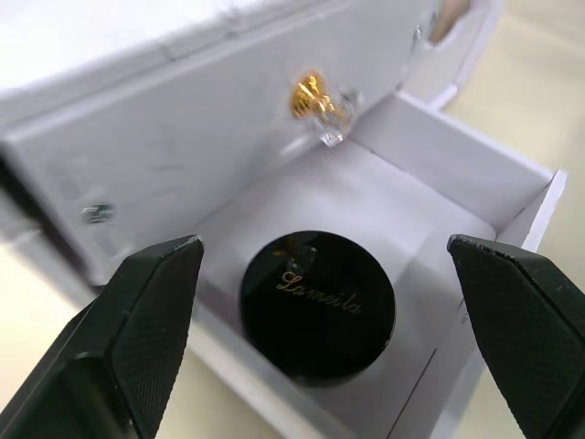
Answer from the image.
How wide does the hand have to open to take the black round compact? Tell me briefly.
Best guess: 4.2 cm.
